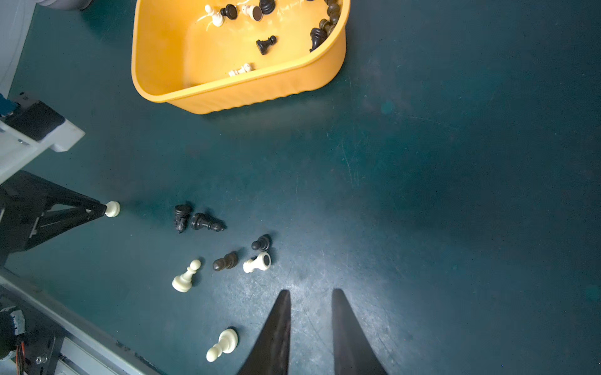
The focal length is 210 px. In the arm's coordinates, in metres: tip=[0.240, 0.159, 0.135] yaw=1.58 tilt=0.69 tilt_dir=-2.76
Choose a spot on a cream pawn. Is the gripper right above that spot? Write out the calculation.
Cream pawn: at (113, 208)
Spot straight below the gripper: (341, 259)
Gap right in the picture ≈ -0.331 m
Gap up in the picture ≈ 0.051 m
Picture right, in the arm's axes = (cos(yaw), sin(yaw)) = (cos(1.58), sin(1.58)) = (-0.009, 1.000)
Picture up, in the arm's axes = (-sin(yaw), cos(yaw)) = (-1.000, -0.009)
Move = gap right · picture right + gap up · picture up = -0.331 · (-0.009, 1.000) + 0.051 · (-1.000, -0.009) = (-0.048, -0.331) m
Target = tip + move = (0.240, 0.159) + (-0.048, -0.331) = (0.192, -0.172) m
Distance to move = √((-0.048)² + (-0.331)²) = 0.334 m
Lined up (within 0.02 m)? 0.334 ≥ 0.02, so no
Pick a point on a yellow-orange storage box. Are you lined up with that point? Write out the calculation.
Yellow-orange storage box: at (260, 87)
Spot straight below the gripper: (341, 259)
Gap right in the picture ≈ -0.072 m
Gap up in the picture ≈ 0.160 m
Picture right, in the arm's axes = (cos(yaw), sin(yaw)) = (cos(1.58), sin(1.58)) = (-0.009, 1.000)
Picture up, in the arm's axes = (-sin(yaw), cos(yaw)) = (-1.000, -0.009)
Move = gap right · picture right + gap up · picture up = -0.072 · (-0.009, 1.000) + 0.160 · (-1.000, -0.009) = (-0.159, -0.073) m
Target = tip + move = (0.240, 0.159) + (-0.159, -0.073) = (0.081, 0.086) m
Distance to move = √((-0.159)² + (-0.073)²) = 0.175 m
Lined up (within 0.02 m)? 0.175 ≥ 0.02, so no
